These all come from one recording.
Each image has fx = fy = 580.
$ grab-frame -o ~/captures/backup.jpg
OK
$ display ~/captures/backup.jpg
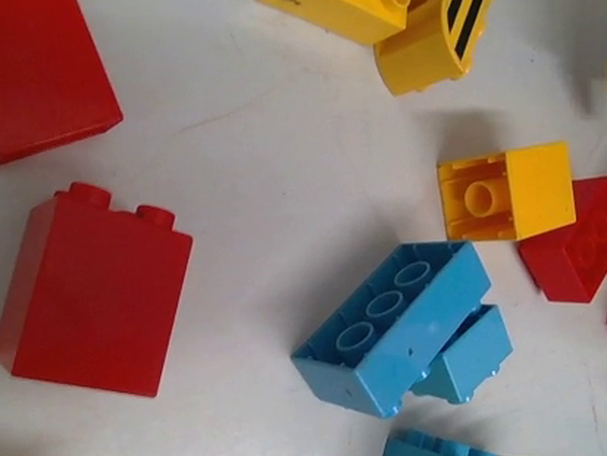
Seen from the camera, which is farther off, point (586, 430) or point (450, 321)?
Point (586, 430) is the more distant one.
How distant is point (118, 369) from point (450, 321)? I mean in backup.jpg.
I get 106 mm.
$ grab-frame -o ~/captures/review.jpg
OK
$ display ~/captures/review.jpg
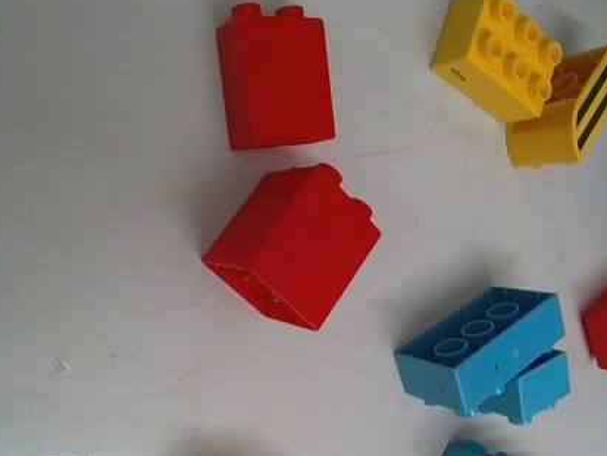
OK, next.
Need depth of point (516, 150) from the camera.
About 260 mm.
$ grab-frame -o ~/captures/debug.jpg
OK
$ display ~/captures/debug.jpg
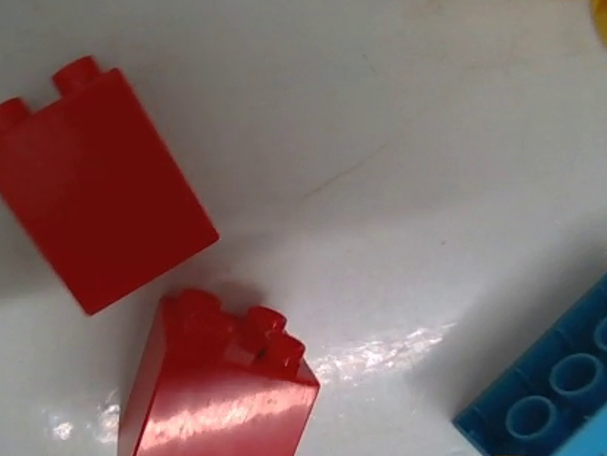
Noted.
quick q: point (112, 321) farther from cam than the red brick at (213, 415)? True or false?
True.
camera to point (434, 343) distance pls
I'd say 155 mm.
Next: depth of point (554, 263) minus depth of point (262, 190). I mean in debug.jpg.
Point (554, 263) is farther by 25 mm.
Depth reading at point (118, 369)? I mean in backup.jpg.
The depth is 121 mm.
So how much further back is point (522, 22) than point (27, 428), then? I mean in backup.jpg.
Point (522, 22) is 131 mm farther back.
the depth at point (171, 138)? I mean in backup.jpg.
Depth: 166 mm.
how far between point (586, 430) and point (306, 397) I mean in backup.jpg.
Around 176 mm, point to point.
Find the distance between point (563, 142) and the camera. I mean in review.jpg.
Around 241 mm.
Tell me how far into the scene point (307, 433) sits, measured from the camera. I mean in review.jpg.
Close to 207 mm.
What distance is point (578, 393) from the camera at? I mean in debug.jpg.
Point (578, 393) sits about 143 mm away.
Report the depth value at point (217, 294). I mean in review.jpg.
Close to 187 mm.
